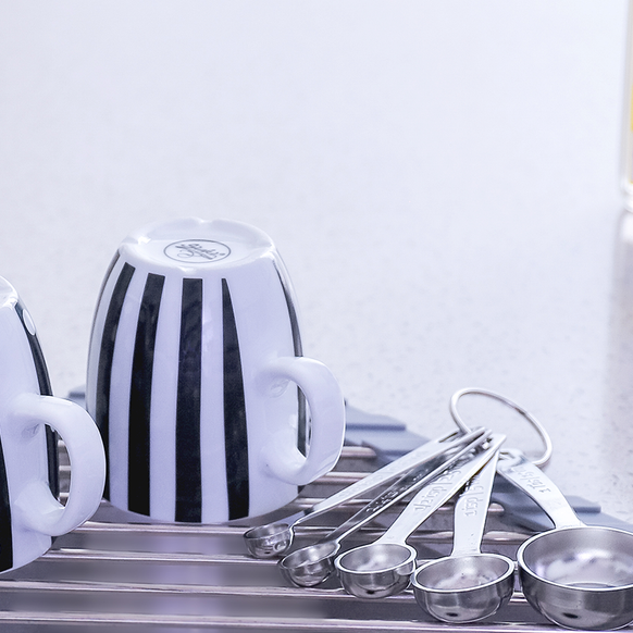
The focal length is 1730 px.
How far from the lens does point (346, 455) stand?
0.68m

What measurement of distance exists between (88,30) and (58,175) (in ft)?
0.91

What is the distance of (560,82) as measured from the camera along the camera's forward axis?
114cm

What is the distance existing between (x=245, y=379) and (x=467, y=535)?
3.8 inches

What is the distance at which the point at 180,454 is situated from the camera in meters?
0.60

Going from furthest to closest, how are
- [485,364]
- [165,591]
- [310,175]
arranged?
[310,175], [485,364], [165,591]

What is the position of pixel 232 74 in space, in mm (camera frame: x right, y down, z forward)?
(-56, -159, 1150)

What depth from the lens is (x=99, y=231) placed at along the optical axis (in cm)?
91

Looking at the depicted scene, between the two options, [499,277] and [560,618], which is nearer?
[560,618]

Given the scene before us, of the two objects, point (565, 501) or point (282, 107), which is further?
point (282, 107)

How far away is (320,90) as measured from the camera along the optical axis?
44.2 inches

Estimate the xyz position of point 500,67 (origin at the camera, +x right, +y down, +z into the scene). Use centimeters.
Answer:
(12, -16, 117)

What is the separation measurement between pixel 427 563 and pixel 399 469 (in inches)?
2.6

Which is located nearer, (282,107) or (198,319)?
(198,319)

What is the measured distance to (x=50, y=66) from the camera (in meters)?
1.16

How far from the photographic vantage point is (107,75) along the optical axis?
1146 mm

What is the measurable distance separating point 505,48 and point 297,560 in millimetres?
674

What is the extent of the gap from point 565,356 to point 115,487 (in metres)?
0.25

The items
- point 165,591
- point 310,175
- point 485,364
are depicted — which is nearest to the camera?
point 165,591

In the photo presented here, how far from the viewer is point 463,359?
0.78 m

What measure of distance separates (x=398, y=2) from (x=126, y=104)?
0.96ft

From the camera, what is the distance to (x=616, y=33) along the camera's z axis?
123 cm

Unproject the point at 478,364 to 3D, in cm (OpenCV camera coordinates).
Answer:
(7, 2, 78)
